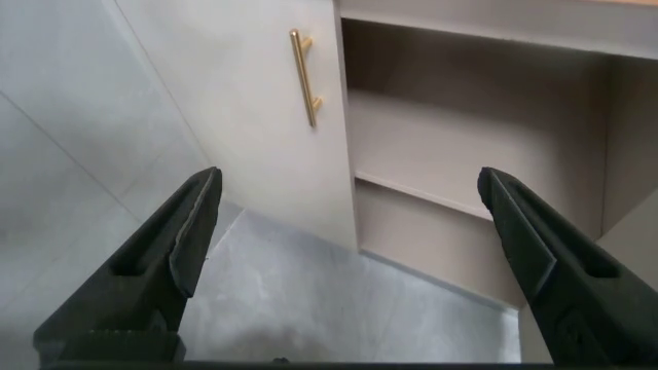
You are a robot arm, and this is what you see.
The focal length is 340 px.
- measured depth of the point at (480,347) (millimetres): 796
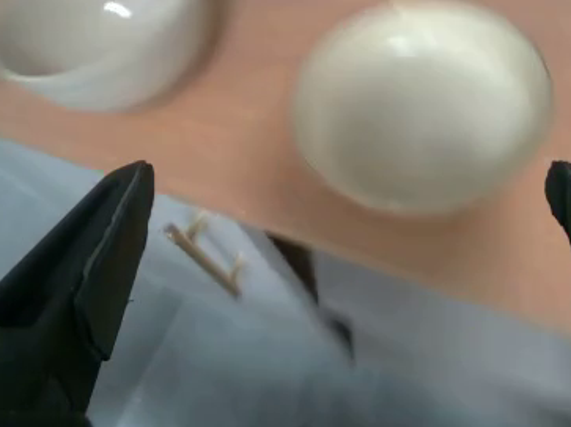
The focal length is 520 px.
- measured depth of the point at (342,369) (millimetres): 1001
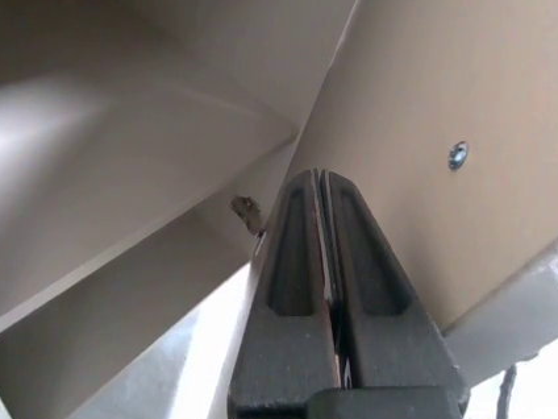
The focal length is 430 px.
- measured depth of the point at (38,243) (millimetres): 305
